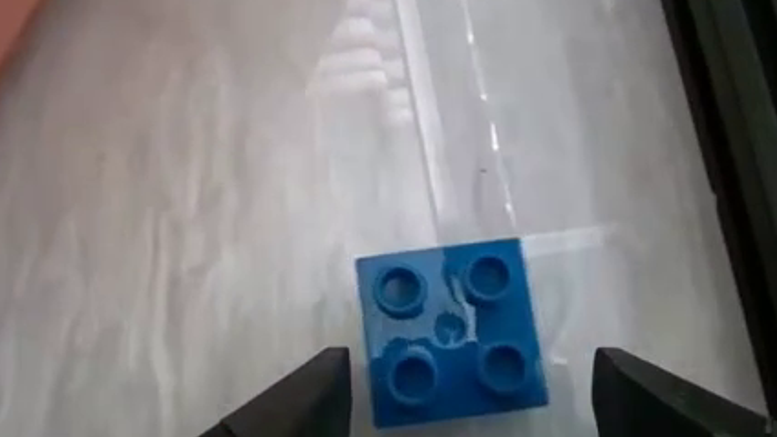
(1) I'd like to know the width of the small square blue block. Tell me briefly.
Solution: Around 3.0cm across.
